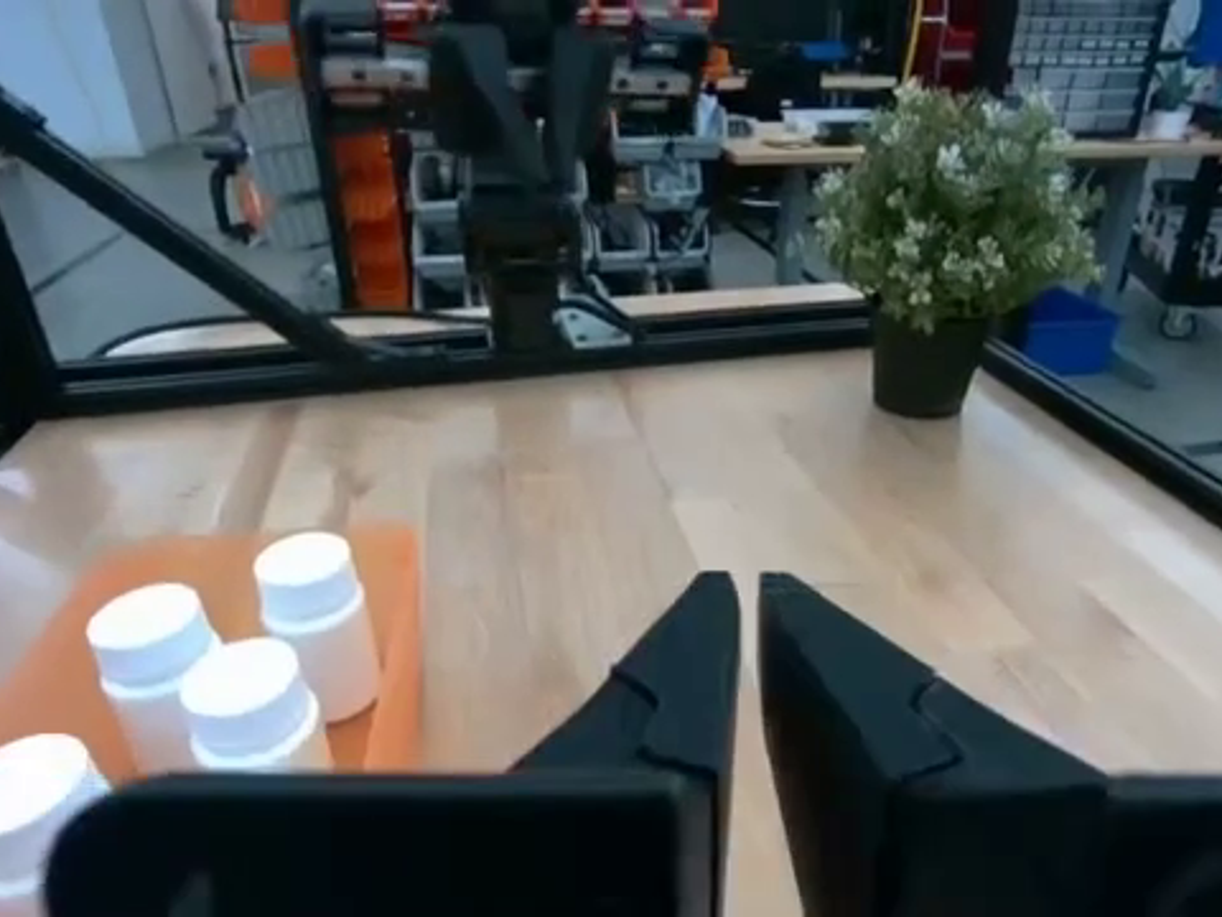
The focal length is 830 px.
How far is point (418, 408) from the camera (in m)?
0.64
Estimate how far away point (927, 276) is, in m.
0.51
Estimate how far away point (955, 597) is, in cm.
43.7
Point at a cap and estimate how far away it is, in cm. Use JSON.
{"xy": [151, 632], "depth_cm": 29.0}
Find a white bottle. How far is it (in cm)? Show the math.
Position in the image: (314, 610)
Edges: (291, 536), (345, 716)
Apparent size = sqrt((345 - 291)^2 + (716 - 536)^2) = 188 px
Physical size: about 7.9 cm
Distance = focal length * physical size / apparent size = 830 * 7.9 / 188 = 34.9 cm
